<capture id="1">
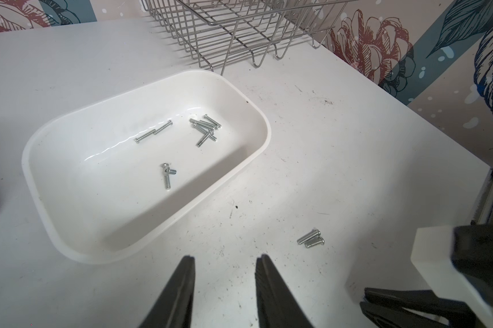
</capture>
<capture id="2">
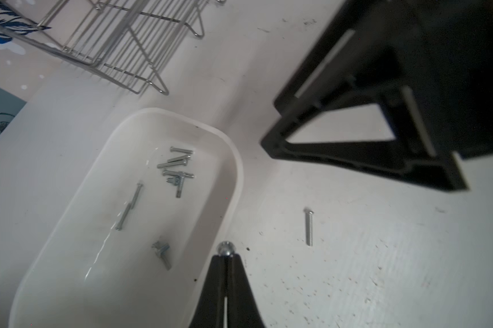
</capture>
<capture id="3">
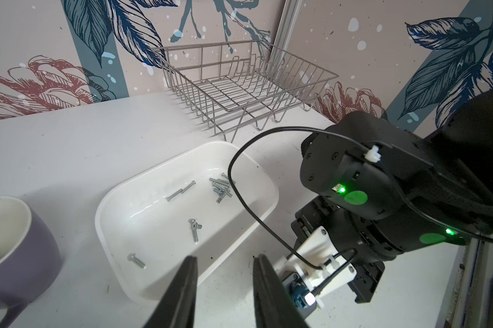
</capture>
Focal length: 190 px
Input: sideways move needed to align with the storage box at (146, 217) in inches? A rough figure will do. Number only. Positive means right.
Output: -5
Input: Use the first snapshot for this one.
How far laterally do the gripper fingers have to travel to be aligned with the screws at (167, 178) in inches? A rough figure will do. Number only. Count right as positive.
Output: -3
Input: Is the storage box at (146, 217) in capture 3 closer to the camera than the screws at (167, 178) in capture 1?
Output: Nope
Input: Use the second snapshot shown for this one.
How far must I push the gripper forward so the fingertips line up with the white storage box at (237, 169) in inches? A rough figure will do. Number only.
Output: 3
